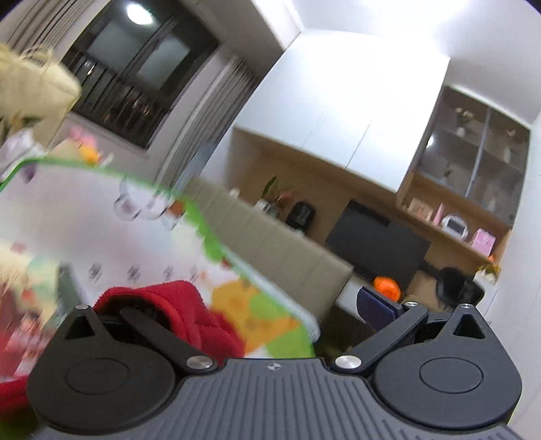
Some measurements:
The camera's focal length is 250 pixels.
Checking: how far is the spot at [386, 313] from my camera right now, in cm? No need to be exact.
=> Approximately 10 cm.
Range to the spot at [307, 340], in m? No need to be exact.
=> Depth: 0.78 m.
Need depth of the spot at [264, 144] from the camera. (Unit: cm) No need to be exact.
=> Its depth is about 209 cm.
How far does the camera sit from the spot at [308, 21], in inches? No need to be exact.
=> Looks like 74 in.
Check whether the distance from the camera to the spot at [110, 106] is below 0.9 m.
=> no
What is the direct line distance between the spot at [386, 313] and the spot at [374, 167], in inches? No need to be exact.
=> Looks like 61 in.
